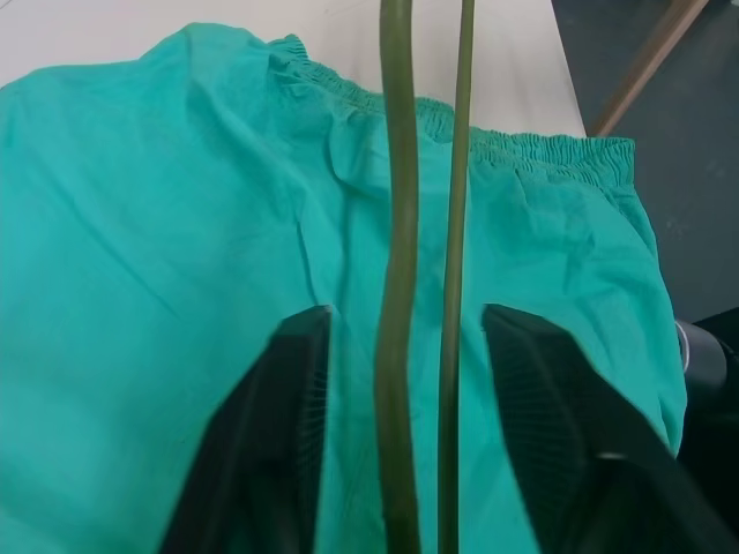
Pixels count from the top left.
[request] Which object lies further away from the lens, the point at 664,314 or the point at 292,342?
[reply] point at 664,314
[request] The point at 69,465: more than 5.4 cm from the lens or not? Yes or no?
[reply] Yes
[request] Please give distance of the point at 147,388 from the point at 611,290. Answer in centimetres. Leave out the unit.
[reply] 20.1
[request] For the log: distance between the point at 664,314 and the point at 482,287? Answer in centimetres. Leave out the unit.
[reply] 8.8
